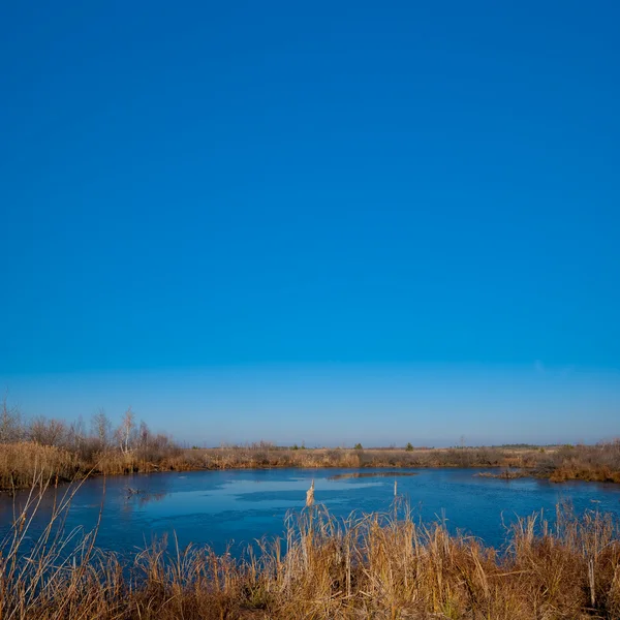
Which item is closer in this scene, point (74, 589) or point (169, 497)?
point (74, 589)

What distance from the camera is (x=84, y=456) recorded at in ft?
111

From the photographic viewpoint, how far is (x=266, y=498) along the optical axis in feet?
72.1

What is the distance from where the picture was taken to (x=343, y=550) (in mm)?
7477

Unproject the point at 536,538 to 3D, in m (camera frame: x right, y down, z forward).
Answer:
(3.63, 3.66, 9.01)

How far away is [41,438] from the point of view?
34.5m

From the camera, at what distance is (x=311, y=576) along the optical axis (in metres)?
6.49

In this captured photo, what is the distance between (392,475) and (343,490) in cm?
900

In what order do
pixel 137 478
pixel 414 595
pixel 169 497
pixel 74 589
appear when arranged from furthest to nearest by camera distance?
1. pixel 137 478
2. pixel 169 497
3. pixel 414 595
4. pixel 74 589

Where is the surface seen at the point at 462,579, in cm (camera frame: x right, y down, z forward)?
(182, 321, 672)

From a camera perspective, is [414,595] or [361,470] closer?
[414,595]

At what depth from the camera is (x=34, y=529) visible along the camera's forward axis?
14.3 m

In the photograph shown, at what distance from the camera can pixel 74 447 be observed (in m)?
34.8

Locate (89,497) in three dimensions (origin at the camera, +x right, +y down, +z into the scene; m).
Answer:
(-8.54, 7.26, 21.78)

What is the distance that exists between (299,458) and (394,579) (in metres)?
36.8

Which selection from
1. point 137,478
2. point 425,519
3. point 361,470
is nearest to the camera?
point 425,519

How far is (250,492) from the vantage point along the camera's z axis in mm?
24438

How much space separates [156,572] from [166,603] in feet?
2.85

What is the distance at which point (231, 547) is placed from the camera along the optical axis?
1220 cm

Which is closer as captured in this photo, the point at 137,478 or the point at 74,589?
the point at 74,589

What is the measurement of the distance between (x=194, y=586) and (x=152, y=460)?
3235 centimetres

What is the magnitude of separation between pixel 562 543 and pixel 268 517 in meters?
10.4

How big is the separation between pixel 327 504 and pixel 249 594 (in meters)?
12.9
